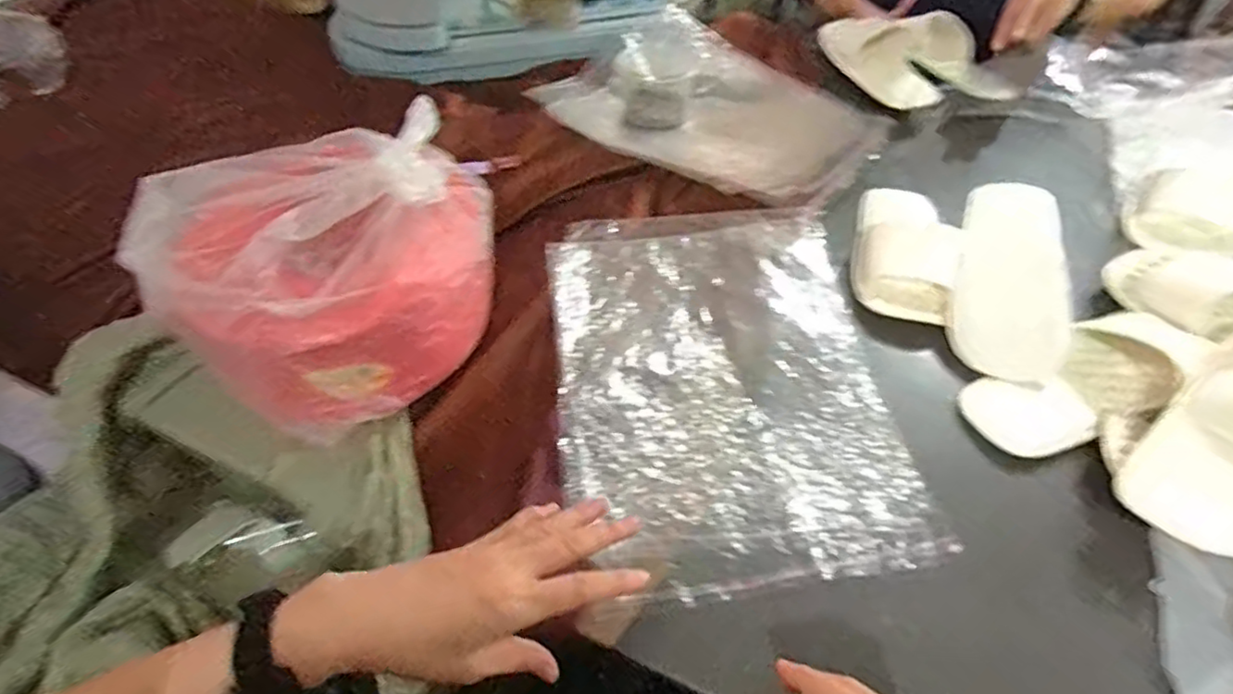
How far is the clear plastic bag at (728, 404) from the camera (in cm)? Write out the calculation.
Edge pixels: (562, 486), (927, 486)
True span ~ 34.0 cm
Span in the image = 927 - 562 = 365 px
Focal length ~ 670 px
Distance from the camera = focal length * true span / span in the image = 670 * 34.0 / 365 = 62.4 cm
